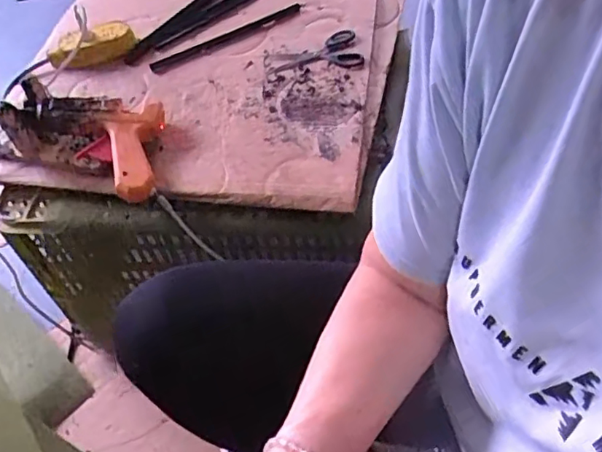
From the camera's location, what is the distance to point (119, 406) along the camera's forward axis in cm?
87.7

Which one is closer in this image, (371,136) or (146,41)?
(371,136)

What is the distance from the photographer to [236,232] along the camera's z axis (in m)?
0.70

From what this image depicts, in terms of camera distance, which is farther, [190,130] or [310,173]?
[190,130]

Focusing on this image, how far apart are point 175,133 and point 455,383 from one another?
0.51 meters

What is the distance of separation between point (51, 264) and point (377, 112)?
528mm

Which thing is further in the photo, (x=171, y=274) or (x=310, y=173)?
(x=310, y=173)

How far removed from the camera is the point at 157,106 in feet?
2.48

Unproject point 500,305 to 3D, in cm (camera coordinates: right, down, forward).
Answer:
(11.1, 4.4, 30.8)

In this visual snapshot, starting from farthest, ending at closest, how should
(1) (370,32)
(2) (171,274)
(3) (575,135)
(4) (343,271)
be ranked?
1. (1) (370,32)
2. (4) (343,271)
3. (2) (171,274)
4. (3) (575,135)

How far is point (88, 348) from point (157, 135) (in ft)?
1.33

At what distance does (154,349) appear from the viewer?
487mm

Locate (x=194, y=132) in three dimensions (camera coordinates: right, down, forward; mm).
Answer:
(-148, -131, 771)

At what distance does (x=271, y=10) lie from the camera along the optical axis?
910mm

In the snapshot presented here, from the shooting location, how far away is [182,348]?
1.654 ft

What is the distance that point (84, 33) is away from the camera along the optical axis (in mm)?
840

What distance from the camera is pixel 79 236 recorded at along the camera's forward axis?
0.74 metres

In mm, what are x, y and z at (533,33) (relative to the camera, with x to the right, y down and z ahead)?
(102, -84, 242)

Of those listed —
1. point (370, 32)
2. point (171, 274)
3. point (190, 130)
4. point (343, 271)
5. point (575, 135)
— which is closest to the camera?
point (575, 135)

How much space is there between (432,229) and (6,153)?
25.04 inches

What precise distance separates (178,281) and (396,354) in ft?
0.69

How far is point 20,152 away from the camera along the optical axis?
0.74 metres

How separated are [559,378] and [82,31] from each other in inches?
31.80
